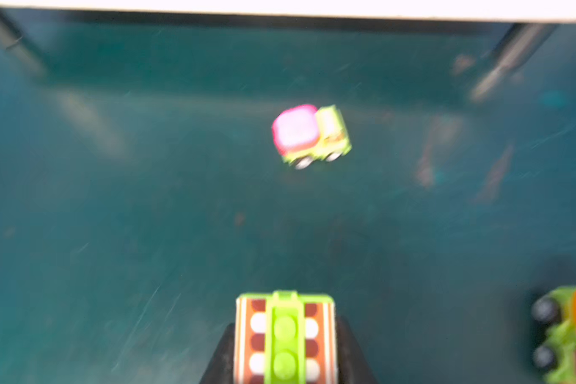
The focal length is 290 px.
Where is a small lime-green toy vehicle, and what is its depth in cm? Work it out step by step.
Position in the image: (311, 137)
Endpoints: (275, 145), (344, 125)
Span in the image = √((344 − 275)² + (145 − 125)²) = 72 px
Physical span ≈ 5.0 cm
Depth = focal length × physical span ÷ span in the image = 290 × 5.0 ÷ 72 = 20.1 cm
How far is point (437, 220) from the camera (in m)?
0.191
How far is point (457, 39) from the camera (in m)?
0.250
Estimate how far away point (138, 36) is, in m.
0.278
